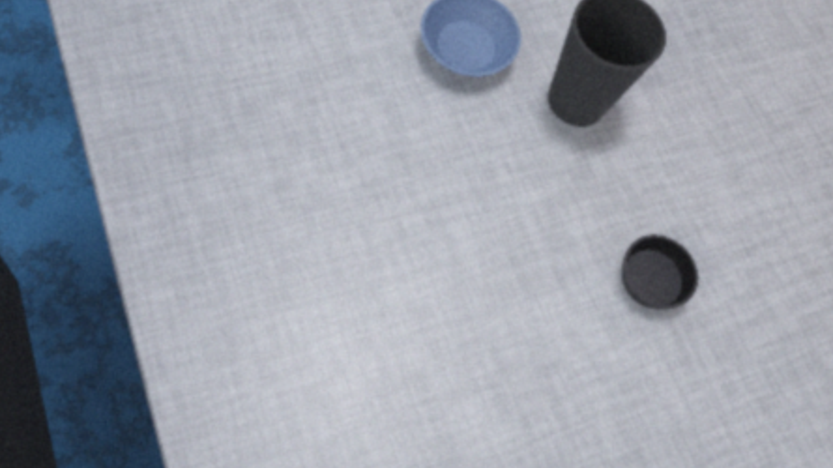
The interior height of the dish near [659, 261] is 16 mm.
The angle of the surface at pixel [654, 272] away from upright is 90 degrees.
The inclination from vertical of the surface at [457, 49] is 90 degrees.
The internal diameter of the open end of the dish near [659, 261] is 53 mm.
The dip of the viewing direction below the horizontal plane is 66 degrees.
